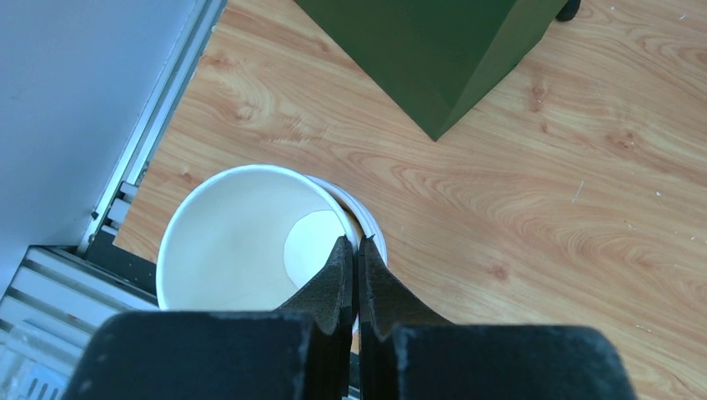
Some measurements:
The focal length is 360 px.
1. How far in front of the tool tip does the lidless white cup at (233, 242) sit along the gripper's axis, ignoring sideways offset? (in millimetres)
12 mm
2. Should the jaws be shifted right to match up with the lidless white cup at (233, 242)? Write 1 for yes and 0 for no.
0
